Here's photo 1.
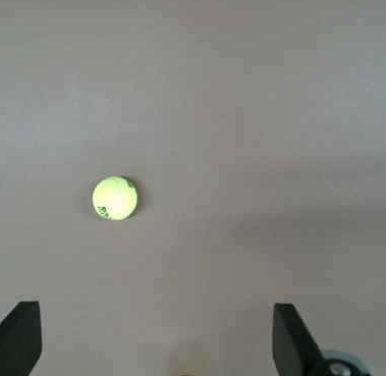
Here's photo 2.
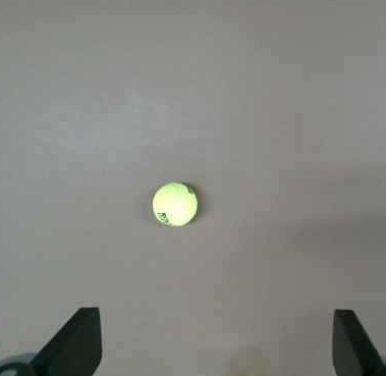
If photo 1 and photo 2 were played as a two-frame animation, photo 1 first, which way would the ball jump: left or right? Right
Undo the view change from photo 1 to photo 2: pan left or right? Right
